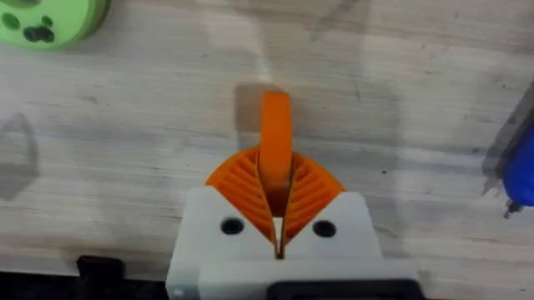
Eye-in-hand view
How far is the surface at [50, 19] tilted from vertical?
87°
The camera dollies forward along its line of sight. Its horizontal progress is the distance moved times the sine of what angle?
35°
